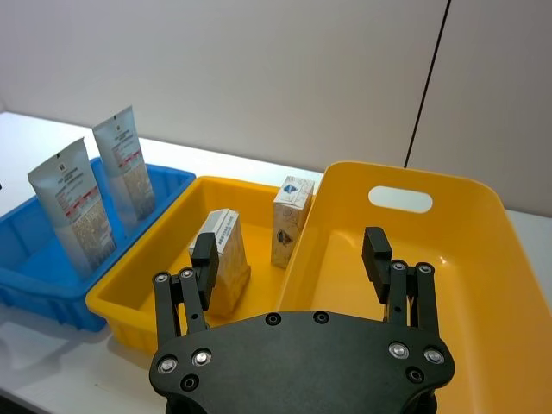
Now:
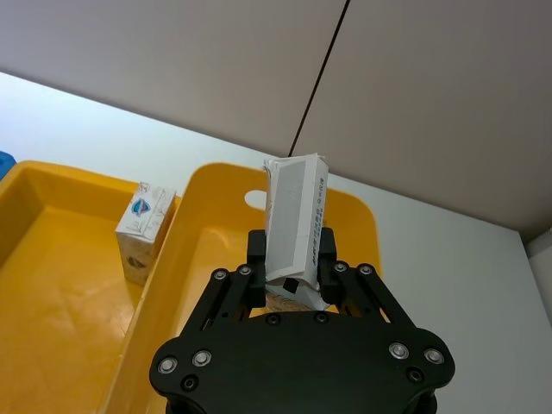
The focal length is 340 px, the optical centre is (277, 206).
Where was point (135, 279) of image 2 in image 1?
[280, 262]
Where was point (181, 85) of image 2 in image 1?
[305, 131]
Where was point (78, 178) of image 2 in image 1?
[238, 183]
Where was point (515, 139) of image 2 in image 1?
out of view
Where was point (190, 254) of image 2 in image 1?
[322, 246]
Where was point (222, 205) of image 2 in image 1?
[348, 205]
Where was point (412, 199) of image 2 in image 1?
[534, 214]
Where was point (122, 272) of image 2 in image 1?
[268, 259]
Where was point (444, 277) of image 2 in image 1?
out of view
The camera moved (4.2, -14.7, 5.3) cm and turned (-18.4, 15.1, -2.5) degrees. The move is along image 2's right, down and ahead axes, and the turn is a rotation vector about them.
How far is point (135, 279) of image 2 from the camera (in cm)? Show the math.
Same point in image 1: (280, 262)
Lens distortion: small
With the camera's turn undone = (280, 262) rotated by (18.4, -15.1, 2.5) degrees = (188, 149)
Shift in y = 149 − 279 = -130 px
Pixels from centre = 149 − 206 = -57 px
Depth = (focal length × move down − pixels from centre × move ahead) / shift = (340 × (-14.7) − (-57) × 5.3) / (-130) = (-4998 − (-302.1)) / (-130) = -4695.9 / (-130) = 36.1 cm
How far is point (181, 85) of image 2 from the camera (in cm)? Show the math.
Same point in image 1: (305, 131)
Lens distortion: small
With the camera's turn undone = (305, 131) rotated by (18.4, -15.1, 2.5) degrees = (218, 0)
Shift in y = 0 − 85 = -85 px
Pixels from centre = 0 − 206 = -206 px
Depth = (focal length × move down − pixels from centre × move ahead) / shift = (340 × (-14.7) − (-206) × 5.3) / (-85) = (-4998 − (-1091.8)) / (-85) = -3906.2 / (-85) = 46.0 cm
